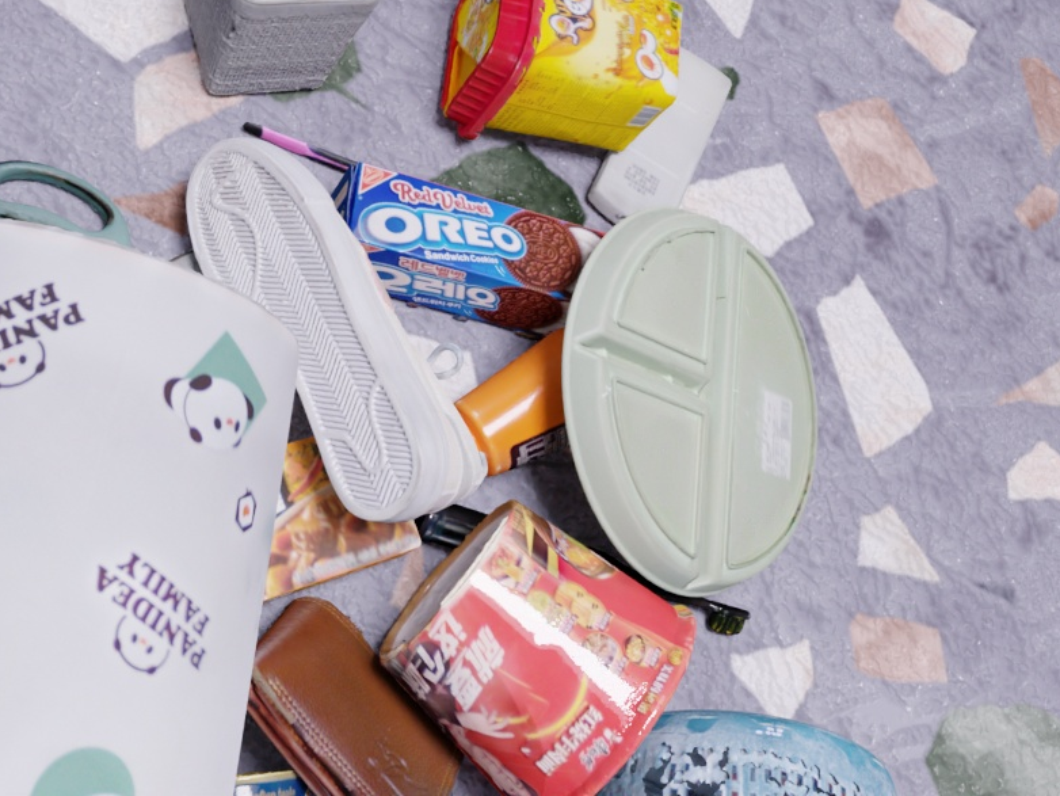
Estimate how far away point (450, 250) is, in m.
0.720
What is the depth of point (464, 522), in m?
0.702
